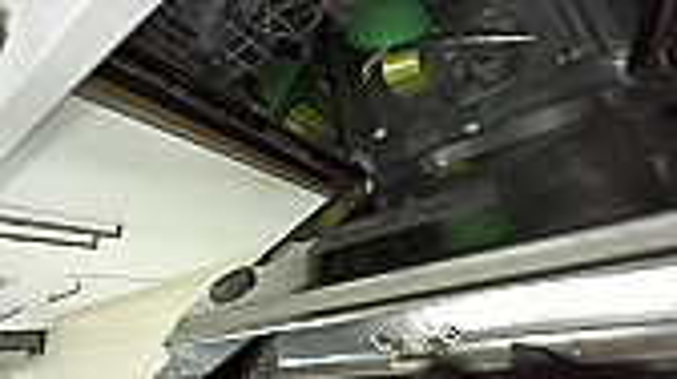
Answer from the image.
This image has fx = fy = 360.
Input: hey which is further back, point (658,235) or point (497,50)
Output: point (497,50)
Input: How far is point (247,344) from where the picture was taken? Give it in m. Roughly is fine.
Output: 0.11 meters
Input: How much distance separates the camera from point (533,352)? Give it in m. Roughly is fine.
Output: 0.12 meters
Input: Would you say point (630,256) lies more than 0.1 meters from where the camera is?
Output: yes
Input: From where the camera is, is point (360,106) the more distant one compared to point (533,340)?
Output: yes
